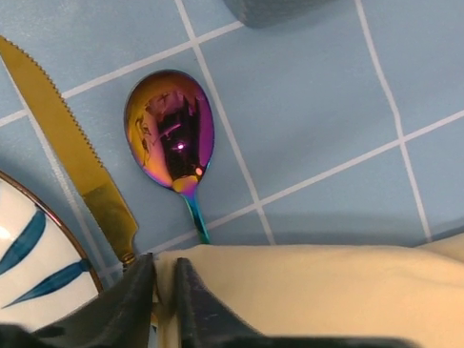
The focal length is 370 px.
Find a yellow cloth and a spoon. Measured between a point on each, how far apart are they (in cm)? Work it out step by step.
Yellow cloth: at (421, 295), depth ≈ 18.6 cm
Spoon: at (167, 112), depth ≈ 15.2 cm
Difference in the image plane ≈ 15.0 cm
Depth difference = 18.6 - 15.2 = 3.4 cm
Straight-line distance = √(difference in the image plane² + depth difference²) = √(15.0² + 3.4²) = 15.4 cm
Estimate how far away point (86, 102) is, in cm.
16.9
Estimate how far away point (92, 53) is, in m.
0.166
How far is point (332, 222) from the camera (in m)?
0.192
